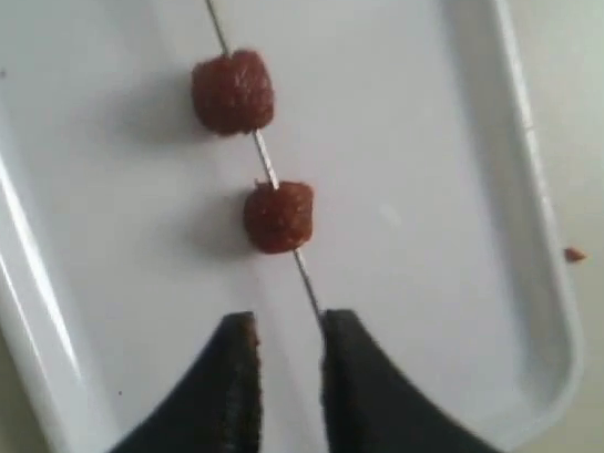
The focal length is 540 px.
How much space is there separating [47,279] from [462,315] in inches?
5.92

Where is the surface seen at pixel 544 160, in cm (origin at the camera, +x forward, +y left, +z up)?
(22.2, -9.6, 2.7)

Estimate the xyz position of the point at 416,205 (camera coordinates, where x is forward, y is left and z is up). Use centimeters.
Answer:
(20.5, -4.3, 0.8)

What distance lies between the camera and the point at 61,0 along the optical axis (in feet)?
0.526

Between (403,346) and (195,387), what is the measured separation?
0.136m

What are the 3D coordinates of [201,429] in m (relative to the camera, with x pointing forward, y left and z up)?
(0.075, 0.014, -0.027)

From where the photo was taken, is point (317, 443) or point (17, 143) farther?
point (317, 443)

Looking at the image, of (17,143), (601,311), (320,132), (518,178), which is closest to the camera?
(17,143)

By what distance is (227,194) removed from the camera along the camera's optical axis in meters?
0.183

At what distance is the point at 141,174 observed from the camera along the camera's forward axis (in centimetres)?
17.3

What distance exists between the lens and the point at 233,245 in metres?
0.185

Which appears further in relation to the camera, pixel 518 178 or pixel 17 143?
pixel 518 178

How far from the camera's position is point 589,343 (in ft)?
0.779

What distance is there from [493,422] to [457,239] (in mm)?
76

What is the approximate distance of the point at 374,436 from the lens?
0.072 m

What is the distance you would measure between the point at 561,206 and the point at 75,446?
19.9 cm

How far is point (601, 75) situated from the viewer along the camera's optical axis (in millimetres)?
227

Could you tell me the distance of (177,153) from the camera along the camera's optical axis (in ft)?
0.578

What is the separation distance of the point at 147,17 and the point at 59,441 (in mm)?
134

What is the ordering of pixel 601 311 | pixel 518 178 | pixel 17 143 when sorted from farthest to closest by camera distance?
pixel 601 311 > pixel 518 178 > pixel 17 143

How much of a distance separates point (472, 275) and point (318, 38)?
10.7 centimetres

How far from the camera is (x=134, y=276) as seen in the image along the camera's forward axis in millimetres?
176

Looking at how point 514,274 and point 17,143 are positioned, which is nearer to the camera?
point 17,143
